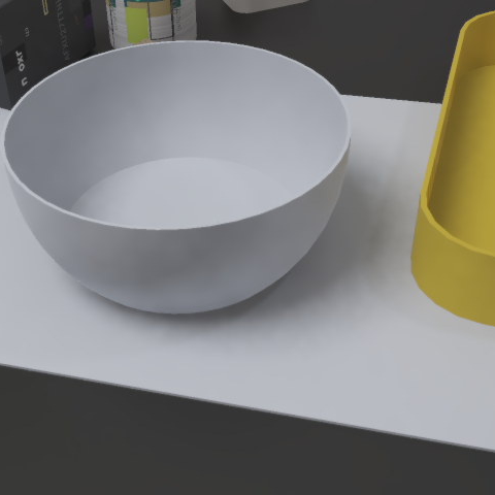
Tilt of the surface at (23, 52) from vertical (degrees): 0 deg
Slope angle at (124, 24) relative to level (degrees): 90 deg
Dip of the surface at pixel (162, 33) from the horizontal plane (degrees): 90 deg
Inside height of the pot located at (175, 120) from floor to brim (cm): 6.7cm
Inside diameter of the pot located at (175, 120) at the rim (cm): 17.2cm
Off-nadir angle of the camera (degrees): 50 deg
